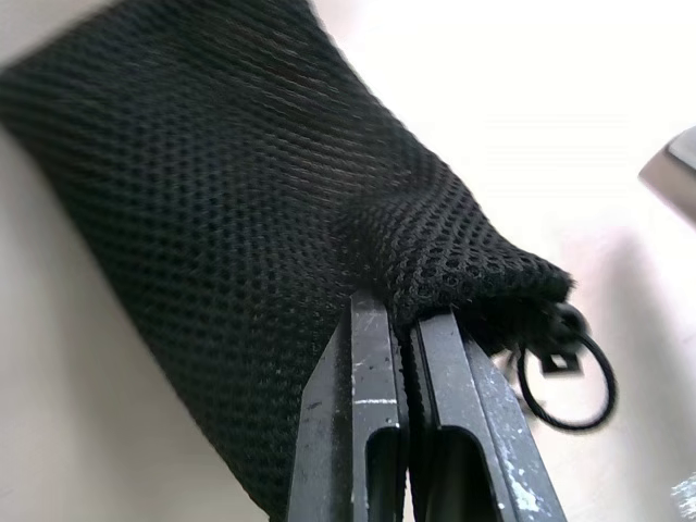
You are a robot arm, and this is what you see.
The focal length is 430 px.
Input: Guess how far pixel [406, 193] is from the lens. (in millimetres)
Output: Around 120 mm.
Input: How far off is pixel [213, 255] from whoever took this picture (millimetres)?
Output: About 105 mm.
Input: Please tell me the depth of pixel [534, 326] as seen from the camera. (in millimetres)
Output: Its depth is about 88 mm.
